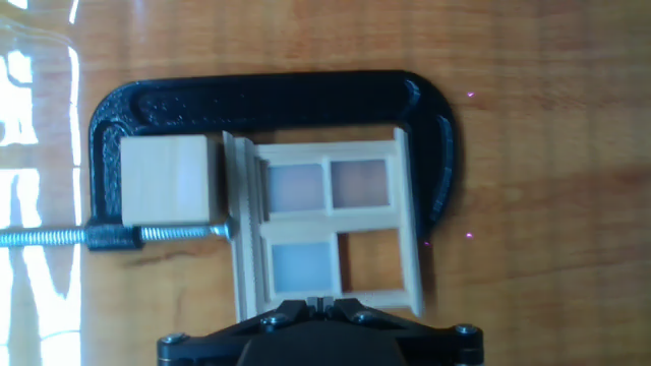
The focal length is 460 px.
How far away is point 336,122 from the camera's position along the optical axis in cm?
38.3

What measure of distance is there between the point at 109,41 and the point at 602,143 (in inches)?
17.03

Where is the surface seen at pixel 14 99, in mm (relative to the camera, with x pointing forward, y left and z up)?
(379, 258, 66)

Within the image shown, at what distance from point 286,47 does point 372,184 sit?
13.9cm

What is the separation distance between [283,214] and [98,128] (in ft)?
0.534

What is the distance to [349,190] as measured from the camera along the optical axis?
0.388m

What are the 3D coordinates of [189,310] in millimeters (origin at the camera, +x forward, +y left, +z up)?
(382, 115, -109)

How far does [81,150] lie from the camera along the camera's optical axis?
38.0cm

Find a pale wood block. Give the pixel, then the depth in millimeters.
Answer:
(171, 180), 328 millimeters

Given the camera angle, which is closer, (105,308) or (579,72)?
(105,308)

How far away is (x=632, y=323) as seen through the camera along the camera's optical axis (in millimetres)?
402

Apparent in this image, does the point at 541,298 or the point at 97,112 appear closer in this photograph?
the point at 97,112

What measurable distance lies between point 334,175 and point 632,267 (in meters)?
0.274

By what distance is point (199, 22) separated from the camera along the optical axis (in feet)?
1.280

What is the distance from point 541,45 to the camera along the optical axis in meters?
0.406

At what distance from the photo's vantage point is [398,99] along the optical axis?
1.259 feet

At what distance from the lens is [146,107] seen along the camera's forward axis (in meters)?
0.372
